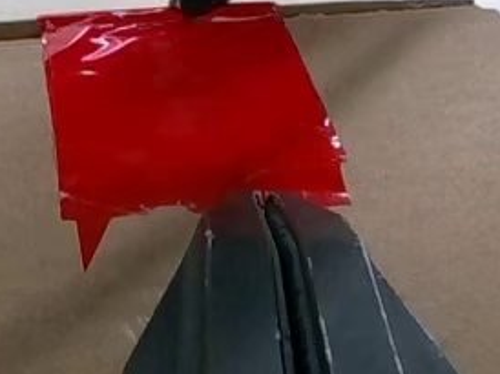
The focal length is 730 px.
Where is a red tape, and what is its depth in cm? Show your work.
Position in the image: (181, 110)
Endpoints: (55, 142), (325, 112)
Size in pixels = sqrt((325 - 55)^2 + (142 - 112)^2) = 272 px
Real size ≈ 4.9 cm
Distance from the camera = focal length * real size / size in pixels = 730 * 4.9 / 272 = 13.2 cm
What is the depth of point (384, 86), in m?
0.139
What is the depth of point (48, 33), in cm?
13.7
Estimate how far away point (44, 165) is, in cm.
11.7
